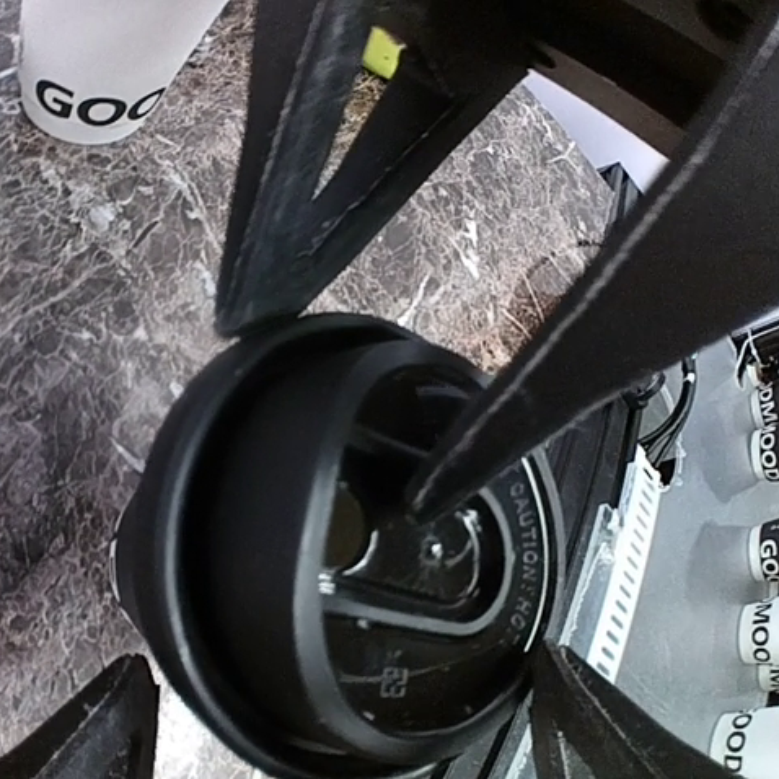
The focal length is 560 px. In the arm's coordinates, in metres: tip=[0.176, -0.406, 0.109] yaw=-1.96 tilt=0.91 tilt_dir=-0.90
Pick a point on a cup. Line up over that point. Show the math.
Cup: at (103, 57)
Spot straight below the gripper: (343, 686)
Offset right in the image ≈ -0.064 m
Offset up in the image ≈ 0.181 m
Image right, in the arm's axes = (cos(yaw), sin(yaw)) = (cos(-1.96), sin(-1.96)) = (-0.379, -0.925)
Image up, in the arm's axes = (-sin(yaw), cos(yaw)) = (0.925, -0.379)
Move = offset right × image right + offset up × image up = -0.064 × (-0.379, -0.925) + 0.181 × (0.925, -0.379) = (0.192, -0.009) m
Target = tip + move = (0.176, -0.406) + (0.192, -0.009) = (0.368, -0.415) m
Distance to move = √(0.192² + (-0.009)²) = 0.192 m
Lined up before the move (within 0.02 m)? 0.192 ≥ 0.02, so no
